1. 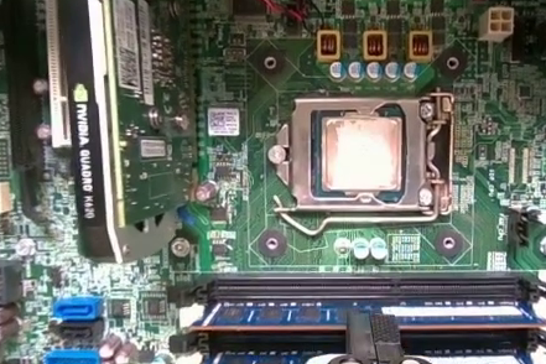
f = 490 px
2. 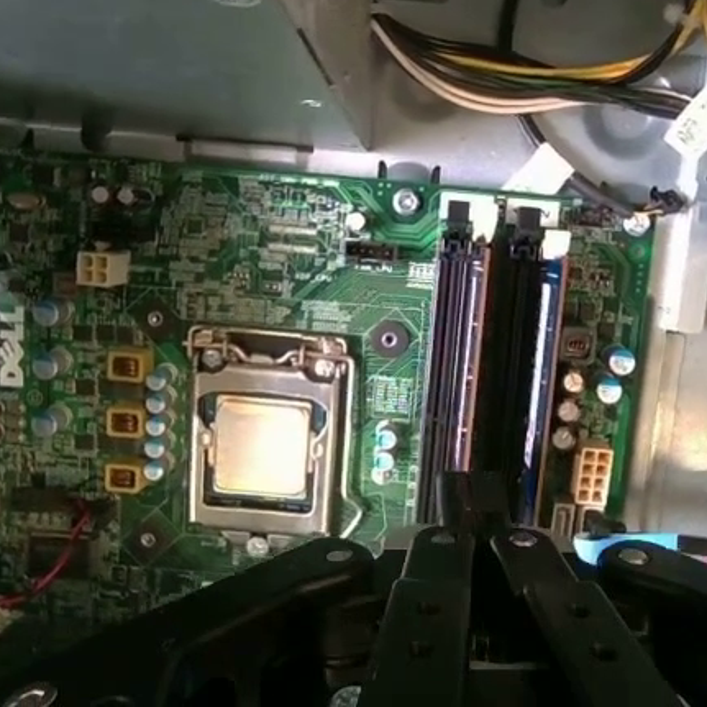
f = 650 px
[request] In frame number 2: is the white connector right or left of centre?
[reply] Left
